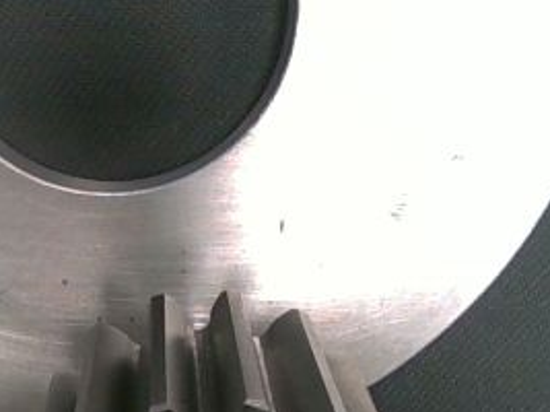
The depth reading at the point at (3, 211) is 11.0 centimetres.
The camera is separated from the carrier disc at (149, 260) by 11.5 centimetres.
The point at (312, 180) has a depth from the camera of 11.6 centimetres.
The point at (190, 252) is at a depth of 11.5 centimetres.
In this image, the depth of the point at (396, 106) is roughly 11.5 centimetres.
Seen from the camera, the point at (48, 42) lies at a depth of 11.1 centimetres.
